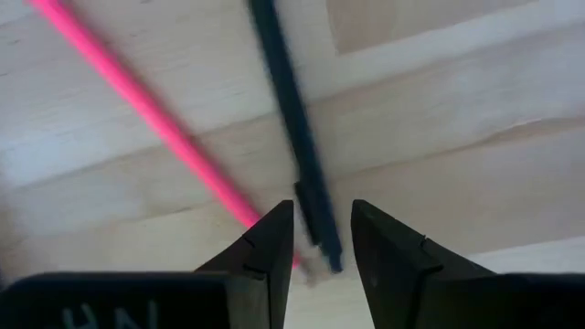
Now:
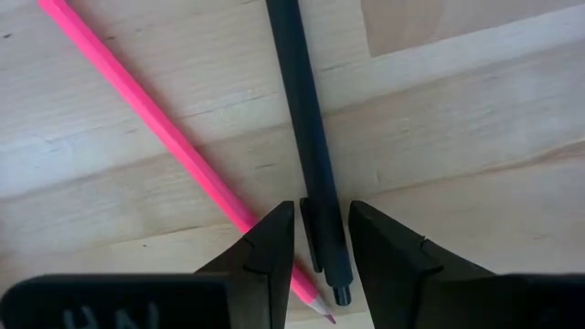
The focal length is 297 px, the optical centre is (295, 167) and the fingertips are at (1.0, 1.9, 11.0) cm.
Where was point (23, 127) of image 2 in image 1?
[33, 123]
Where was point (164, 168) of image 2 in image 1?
[161, 157]
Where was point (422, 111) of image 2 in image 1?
[384, 103]
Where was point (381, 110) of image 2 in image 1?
[350, 101]
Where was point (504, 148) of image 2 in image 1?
[453, 132]
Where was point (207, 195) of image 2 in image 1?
[200, 180]
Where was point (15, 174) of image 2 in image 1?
[27, 165]
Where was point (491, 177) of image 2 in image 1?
[446, 158]
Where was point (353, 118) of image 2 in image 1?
[327, 108]
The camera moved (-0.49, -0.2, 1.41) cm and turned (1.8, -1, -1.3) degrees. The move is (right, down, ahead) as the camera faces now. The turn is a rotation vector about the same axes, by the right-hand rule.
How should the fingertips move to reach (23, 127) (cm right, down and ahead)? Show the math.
Same point in image 1: (33, 123)
Lens distortion: small
With the camera's turn undone = (33, 123) rotated by (-1.8, 1, 1.3) degrees = (44, 127)
Shift in x = 44 - 23 = 21 px
Pixels from centre = 44 - 295 = -251 px
Depth = (focal length · move right - pixels from centre · move ahead) / shift = (297 · (-0.49) - (-251) · 1.41) / 21 = (-145.53 - (-353.91)) / 21 = 208.38 / 21 = 9.9 cm
Right of the camera = (x - centre x) · depth / focal length = (23 - 295) · 9.9 / 297 = -9.1 cm
Down from the camera = (y - centre y) · depth / focal length = (127 - 167) · 9.9 / 297 = -1.3 cm
Offset = (right, down, depth) - fingertips = (-9.1, -1.3, 9.9) - (1.0, 1.9, 11.0) = (-10.1, -3.2, -1.1) cm
Between the fingers? no
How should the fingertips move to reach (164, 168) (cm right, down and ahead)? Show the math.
Same point in image 1: (161, 157)
Lens distortion: small
With the camera's turn undone = (161, 157) rotated by (-1.8, 1, 1.3) degrees = (167, 163)
Shift in y = 163 - 168 = -5 px, too small to triangulate
Depth ≈ 10.4 cm
Right of the camera = (x - centre x) · depth / focal length = (164 - 295) · 10.4 / 297 = -4.6 cm
Down from the camera = (y - centre y) · depth / focal length = (168 - 167) · 10.4 / 297 = 0.0 cm
Offset = (right, down, depth) - fingertips = (-4.6, 0.0, 10.4) - (1.0, 1.9, 11.0) = (-5.6, -1.9, -0.6) cm
Between the fingers? no
